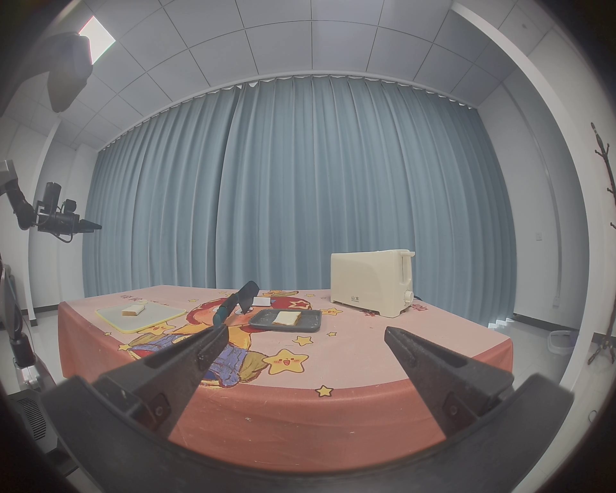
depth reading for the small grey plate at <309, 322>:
34.5cm
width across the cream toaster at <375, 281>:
14.7cm
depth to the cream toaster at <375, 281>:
38.8cm
